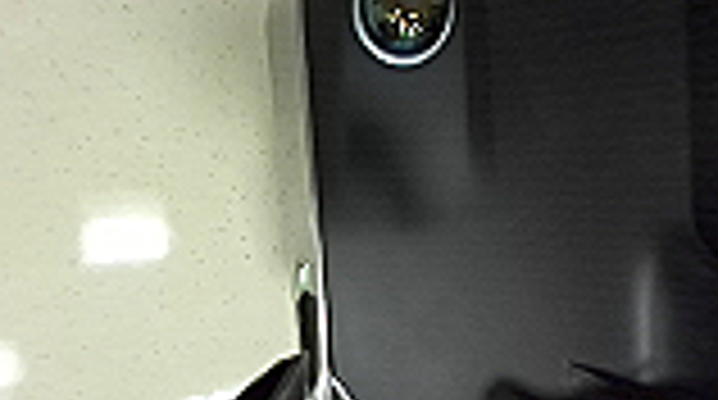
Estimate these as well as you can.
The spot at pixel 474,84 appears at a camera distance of 0.237 m.
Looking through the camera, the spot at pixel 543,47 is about 0.240 m away.
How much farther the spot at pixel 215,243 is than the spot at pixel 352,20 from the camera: 0.277 m.
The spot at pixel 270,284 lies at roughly 0.516 m from the camera.
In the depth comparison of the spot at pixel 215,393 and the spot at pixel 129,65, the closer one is the spot at pixel 129,65.
